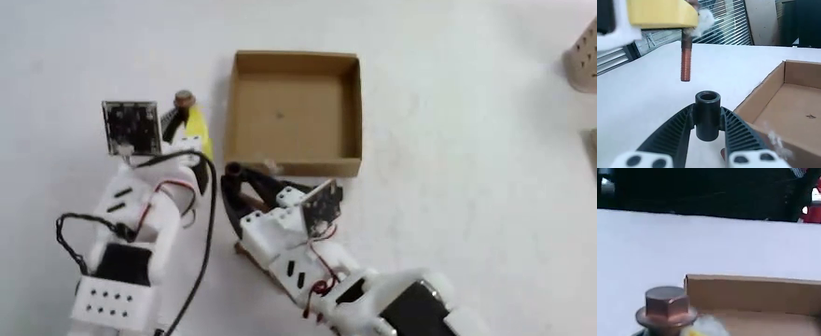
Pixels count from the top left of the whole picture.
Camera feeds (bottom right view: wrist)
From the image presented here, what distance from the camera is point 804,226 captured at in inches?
18.29

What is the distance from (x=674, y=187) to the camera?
2.078 ft

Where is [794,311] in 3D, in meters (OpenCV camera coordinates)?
(0.084, 0.058, 0.337)

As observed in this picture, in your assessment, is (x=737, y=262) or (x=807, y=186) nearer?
(x=737, y=262)

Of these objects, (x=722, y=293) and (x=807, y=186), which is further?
(x=807, y=186)

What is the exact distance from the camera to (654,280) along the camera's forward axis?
1.112 feet

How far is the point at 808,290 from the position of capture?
32.2 cm

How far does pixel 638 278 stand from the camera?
338 mm

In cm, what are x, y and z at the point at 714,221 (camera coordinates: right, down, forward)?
(0.7, -4.0, 44.0)

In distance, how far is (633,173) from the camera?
24.56 inches

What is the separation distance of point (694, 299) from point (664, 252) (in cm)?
9.1

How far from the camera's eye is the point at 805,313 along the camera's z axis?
0.339 meters

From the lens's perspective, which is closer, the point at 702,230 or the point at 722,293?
the point at 722,293

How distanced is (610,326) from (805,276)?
22.0 cm

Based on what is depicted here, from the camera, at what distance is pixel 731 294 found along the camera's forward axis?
0.313 metres

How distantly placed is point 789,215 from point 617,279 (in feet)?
1.727

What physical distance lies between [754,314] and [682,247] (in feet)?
0.390

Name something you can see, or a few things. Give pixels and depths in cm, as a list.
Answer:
- copper-coloured bolt (665, 311): 10.9 cm
